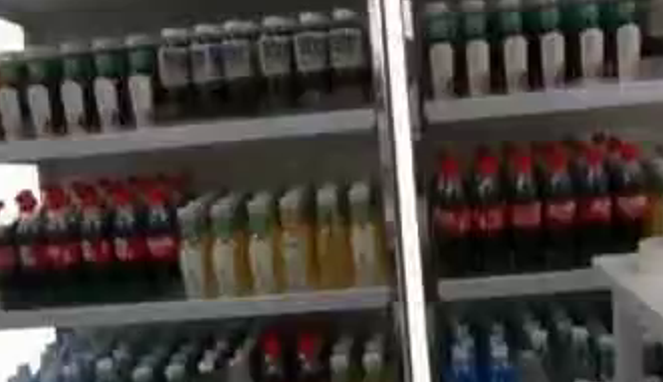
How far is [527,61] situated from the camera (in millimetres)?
1332

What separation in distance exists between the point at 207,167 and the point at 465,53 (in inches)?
28.28

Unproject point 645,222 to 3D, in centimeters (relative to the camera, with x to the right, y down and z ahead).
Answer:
(62.8, 6.2, 129.0)

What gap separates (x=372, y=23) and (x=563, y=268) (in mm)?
604

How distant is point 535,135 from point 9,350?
70.64 inches

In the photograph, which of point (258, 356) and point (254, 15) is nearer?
point (258, 356)

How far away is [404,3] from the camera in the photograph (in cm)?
120.9

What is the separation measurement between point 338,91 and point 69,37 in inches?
31.25

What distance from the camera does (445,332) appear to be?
143.6 centimetres

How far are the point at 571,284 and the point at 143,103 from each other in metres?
0.943

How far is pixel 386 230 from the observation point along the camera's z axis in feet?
4.063

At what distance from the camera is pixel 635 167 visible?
1.284 m

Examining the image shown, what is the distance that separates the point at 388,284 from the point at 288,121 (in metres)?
0.382

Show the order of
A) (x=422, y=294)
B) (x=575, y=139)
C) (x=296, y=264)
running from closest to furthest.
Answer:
(x=422, y=294)
(x=296, y=264)
(x=575, y=139)

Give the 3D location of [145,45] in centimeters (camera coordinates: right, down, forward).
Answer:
(-38.3, -29.9, 142.2)

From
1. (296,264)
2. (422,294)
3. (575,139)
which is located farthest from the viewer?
(575,139)

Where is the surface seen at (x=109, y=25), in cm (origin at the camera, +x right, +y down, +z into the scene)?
(-54.8, -40.8, 170.9)

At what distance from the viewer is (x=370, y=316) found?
1.537 m

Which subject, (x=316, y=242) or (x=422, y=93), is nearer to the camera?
(x=422, y=93)

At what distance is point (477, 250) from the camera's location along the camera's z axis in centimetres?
133.7

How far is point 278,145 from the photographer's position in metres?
1.699

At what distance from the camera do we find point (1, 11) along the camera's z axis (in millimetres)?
1627
